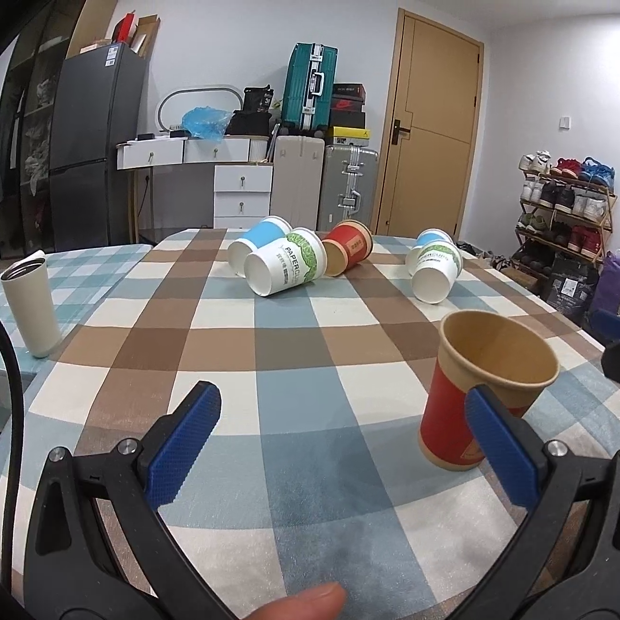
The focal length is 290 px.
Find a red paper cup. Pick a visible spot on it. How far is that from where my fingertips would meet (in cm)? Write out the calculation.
Where the fingertips would meet: pixel (342, 381), depth ≈ 13.1 cm
Red paper cup: pixel (348, 244), depth ≈ 43.6 cm
Ahead = object depth - fingertip depth = 43.6 - 13.1 = 30.5 cm
Right of the fingertips ≈ 0.8 cm
Down from the fingertips ≈ -12.6 cm
Distance = sqrt(ahead^2 + right^2 + down^2) = sqrt(30.5^2 + 0.8^2 + (-12.6)^2) = 33.0 cm
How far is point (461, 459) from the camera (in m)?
0.16
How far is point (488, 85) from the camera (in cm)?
238.0
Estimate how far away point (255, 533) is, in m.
0.11
